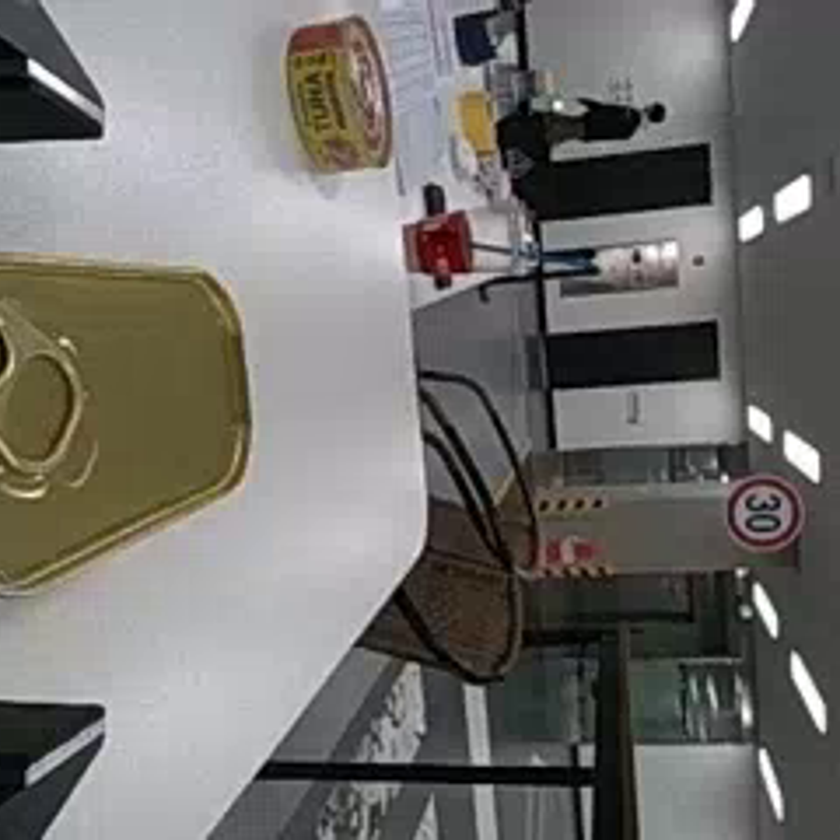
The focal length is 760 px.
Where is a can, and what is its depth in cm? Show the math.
Location: (43, 393)
Endpoints: (42, 260), (42, 589)
Size in the image = 589 - 260 = 329 px
Physical size ≈ 5.7 cm
Depth = focal length * physical size / size in the image = 760 * 5.7 / 329 = 13.2 cm
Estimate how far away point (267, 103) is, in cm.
34.9
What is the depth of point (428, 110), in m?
1.13
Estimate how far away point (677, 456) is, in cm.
916.3
